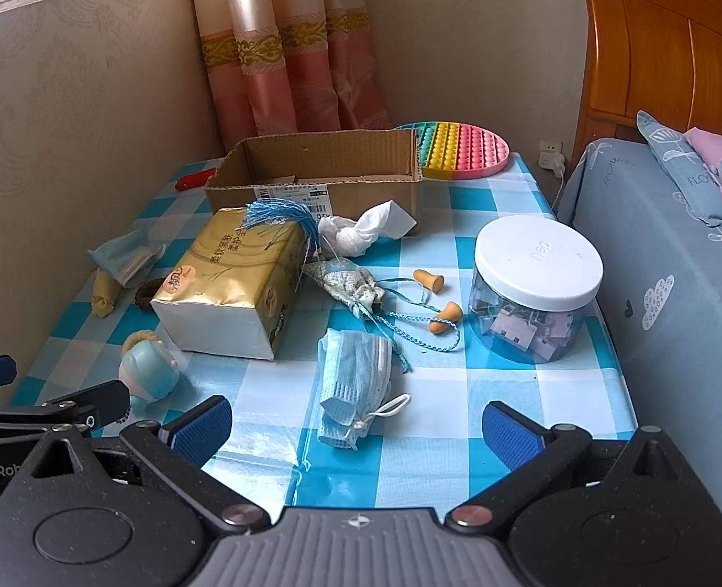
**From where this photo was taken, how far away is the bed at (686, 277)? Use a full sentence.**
The camera sees the bed at (686, 277) at a depth of 51 centimeters.

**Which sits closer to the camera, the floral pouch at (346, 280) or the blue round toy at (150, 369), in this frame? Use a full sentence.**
Between the floral pouch at (346, 280) and the blue round toy at (150, 369), the one closer to the camera is the blue round toy.

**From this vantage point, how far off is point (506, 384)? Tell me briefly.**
Point (506, 384) lies at roughly 26 centimeters from the camera.

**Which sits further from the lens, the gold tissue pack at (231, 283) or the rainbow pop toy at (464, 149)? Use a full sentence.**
In terms of distance to the camera, between the rainbow pop toy at (464, 149) and the gold tissue pack at (231, 283) the larger belongs to the rainbow pop toy.

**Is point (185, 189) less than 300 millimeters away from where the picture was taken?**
no

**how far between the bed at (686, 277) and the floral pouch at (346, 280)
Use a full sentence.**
The straight-line distance between the bed at (686, 277) and the floral pouch at (346, 280) is 61 centimeters.

